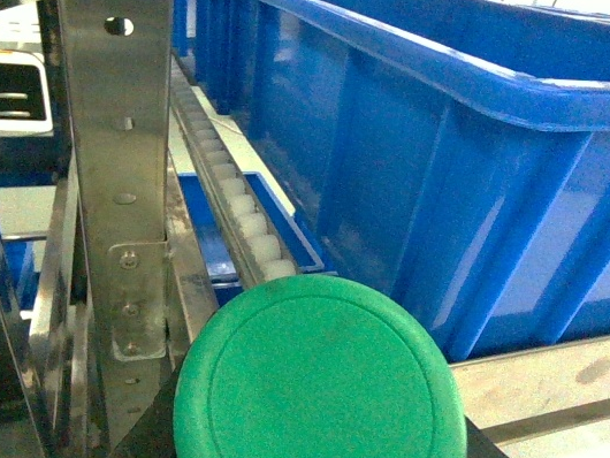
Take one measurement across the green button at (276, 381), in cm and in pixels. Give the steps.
Real span ≈ 4.0 cm
Edge pixels: (178, 381), (455, 381)
Apparent span = 455 - 178 = 277 px
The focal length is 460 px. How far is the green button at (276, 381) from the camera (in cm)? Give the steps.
Depth = focal length · real span / apparent span = 460 · 4.0 / 277 = 6.6 cm
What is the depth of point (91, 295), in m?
0.316
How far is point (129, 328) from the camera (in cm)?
33.7
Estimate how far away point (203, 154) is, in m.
0.505
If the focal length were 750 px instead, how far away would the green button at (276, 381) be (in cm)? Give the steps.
Depth = focal length · real span / apparent span = 750 · 4.0 / 277 = 10.8 cm
